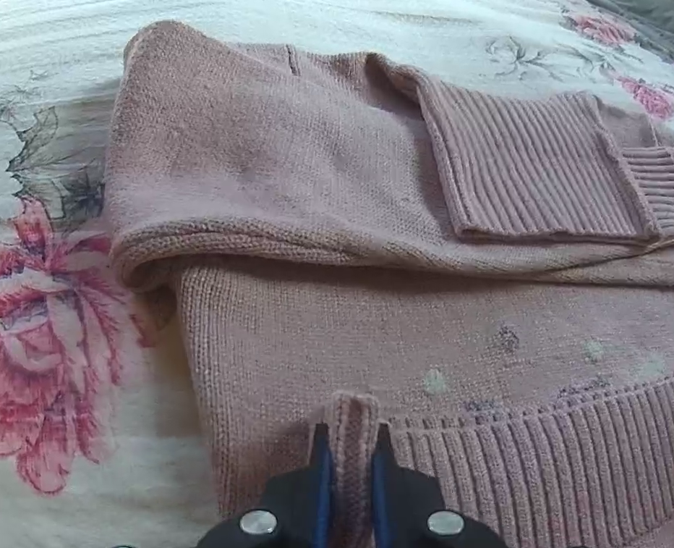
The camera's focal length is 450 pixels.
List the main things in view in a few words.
sweater, floral bedding, gripper jaws
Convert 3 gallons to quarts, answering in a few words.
12 quarts
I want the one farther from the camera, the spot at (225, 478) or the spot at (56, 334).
The spot at (56, 334)
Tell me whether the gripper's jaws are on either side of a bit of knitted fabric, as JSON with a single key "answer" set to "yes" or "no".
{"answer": "yes"}
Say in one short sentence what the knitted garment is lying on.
The knitted garment is lying on a white cloth with a floral print.
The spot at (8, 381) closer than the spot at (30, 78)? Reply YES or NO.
YES
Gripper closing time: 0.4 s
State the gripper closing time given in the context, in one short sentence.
The gripper closing time is 0.4 s.
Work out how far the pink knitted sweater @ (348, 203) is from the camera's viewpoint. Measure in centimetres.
20.5 cm
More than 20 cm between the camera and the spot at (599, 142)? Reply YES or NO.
YES
